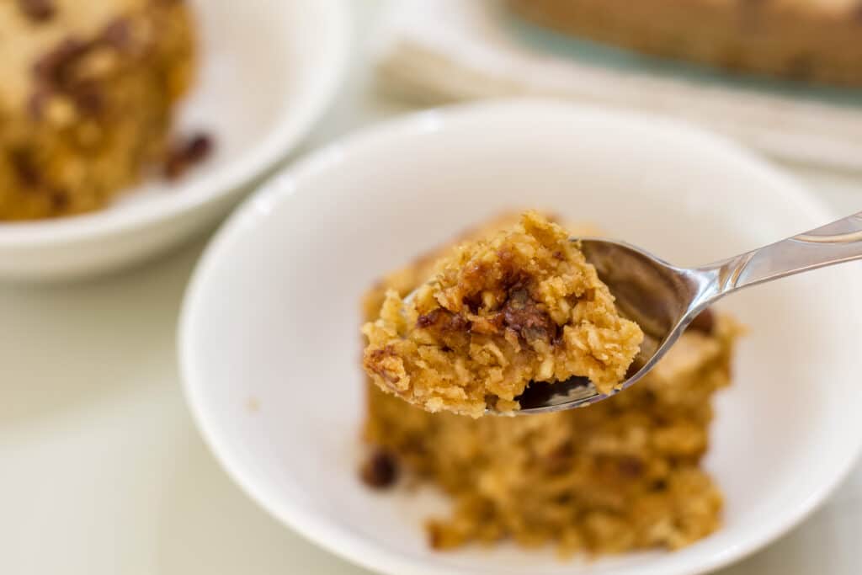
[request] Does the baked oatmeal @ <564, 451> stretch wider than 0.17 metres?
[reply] no
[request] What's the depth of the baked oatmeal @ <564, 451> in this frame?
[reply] 0.282 metres
